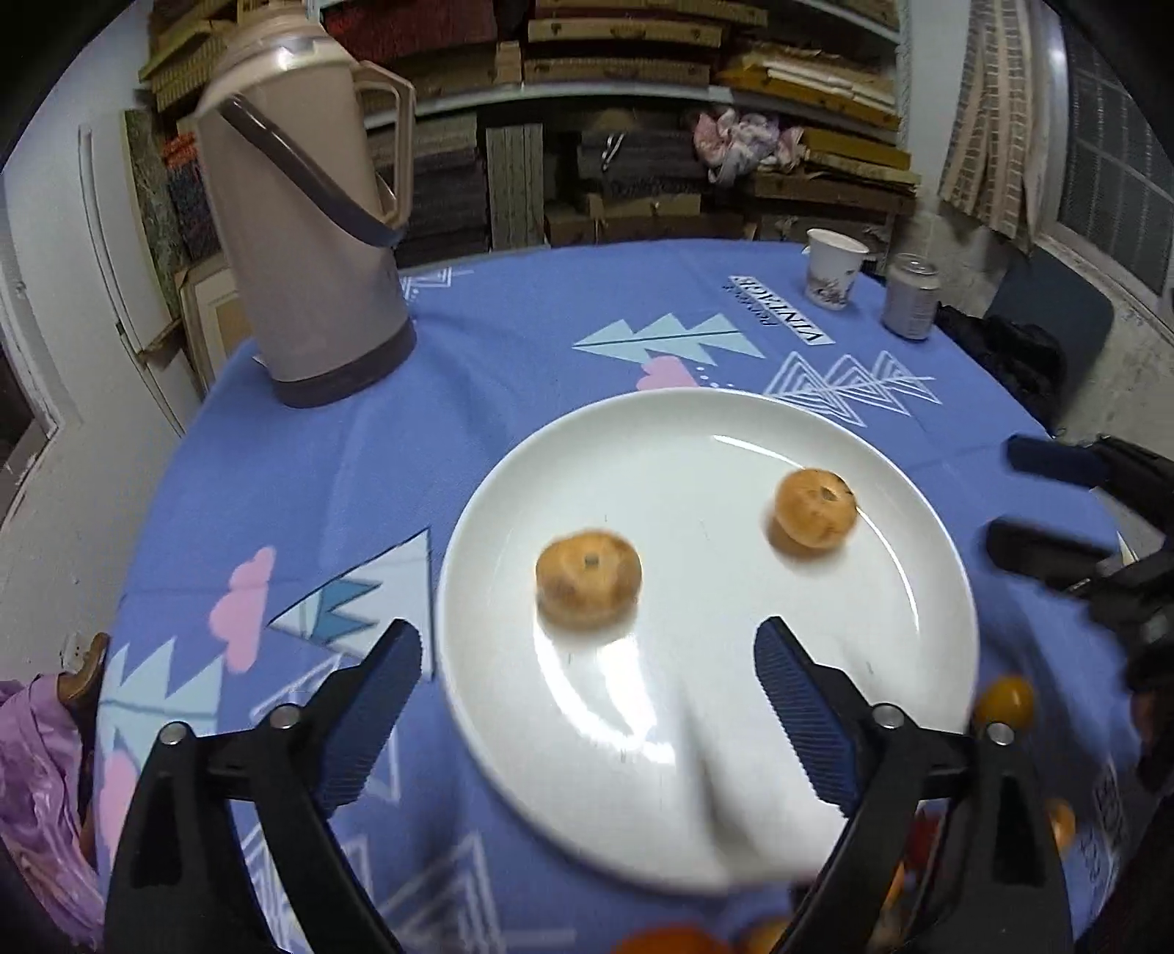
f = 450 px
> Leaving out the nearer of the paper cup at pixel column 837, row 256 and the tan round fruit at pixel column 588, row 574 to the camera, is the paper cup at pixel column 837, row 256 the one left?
yes
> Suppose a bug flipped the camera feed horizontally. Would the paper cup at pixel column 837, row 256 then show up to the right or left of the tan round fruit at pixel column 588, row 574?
left
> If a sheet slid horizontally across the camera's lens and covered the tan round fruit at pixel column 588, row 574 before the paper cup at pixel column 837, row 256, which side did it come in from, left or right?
left
